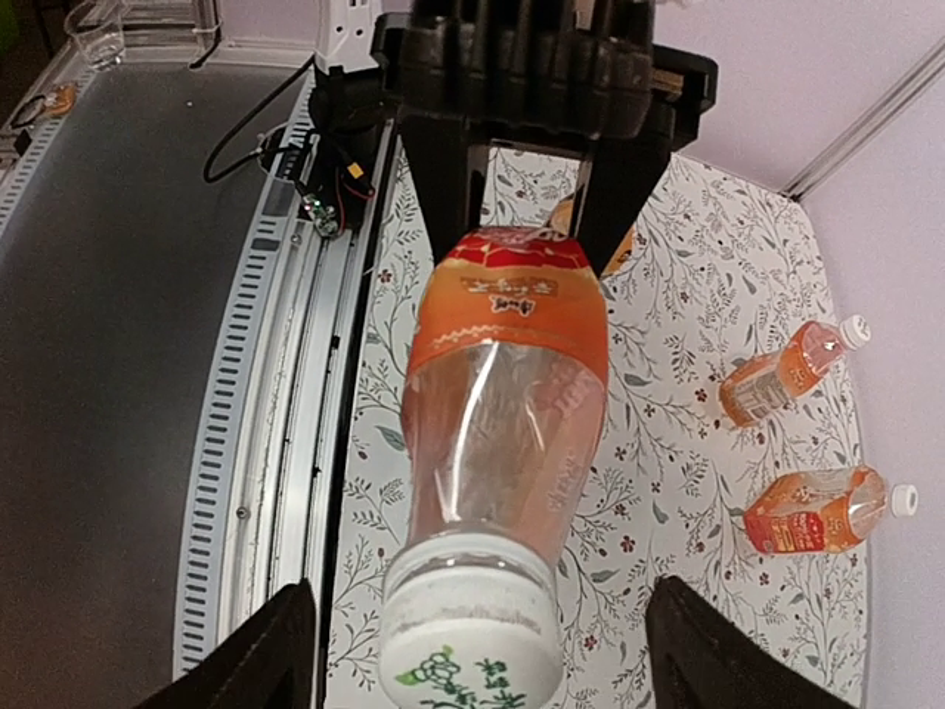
Give the distance from the end effector fingertips to the white cap at (470,628). (in cm) No need to be exact.
Answer:
4 cm
